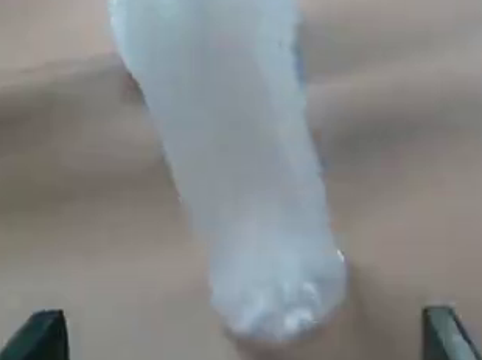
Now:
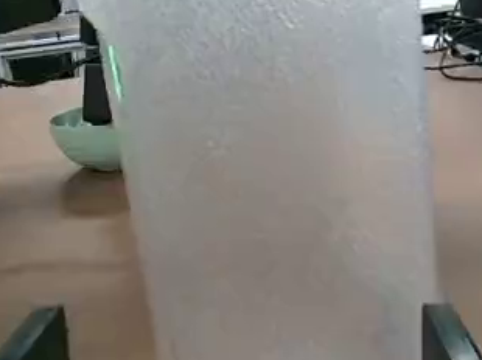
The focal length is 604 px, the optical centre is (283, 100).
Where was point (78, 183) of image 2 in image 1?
hidden
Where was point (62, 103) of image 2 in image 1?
out of view
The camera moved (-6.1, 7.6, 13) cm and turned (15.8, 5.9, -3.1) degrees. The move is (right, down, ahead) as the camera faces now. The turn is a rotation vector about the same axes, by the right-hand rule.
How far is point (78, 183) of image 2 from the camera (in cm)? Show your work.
In image 1: hidden, so can't triangulate
Estimated depth ≈ 60.0 cm
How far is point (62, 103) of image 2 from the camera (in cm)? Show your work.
In image 1: out of view, so can't triangulate
Estimated depth ≈ 105.3 cm
